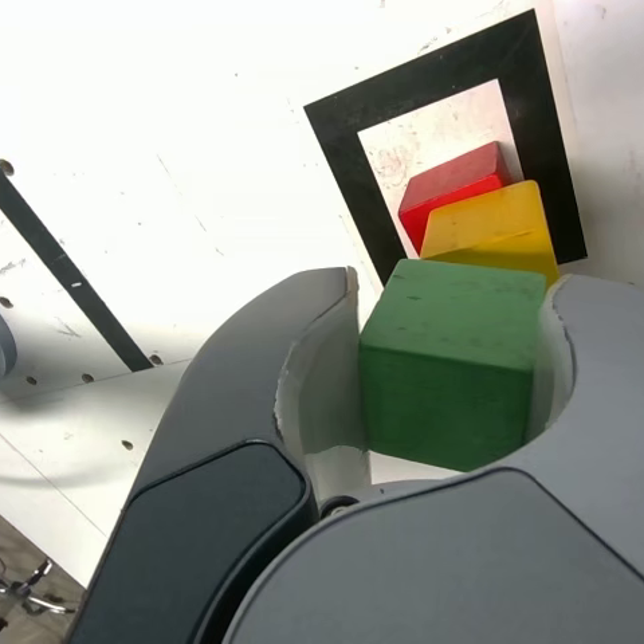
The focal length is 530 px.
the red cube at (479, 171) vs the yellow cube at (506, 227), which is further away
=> Looks like the red cube.
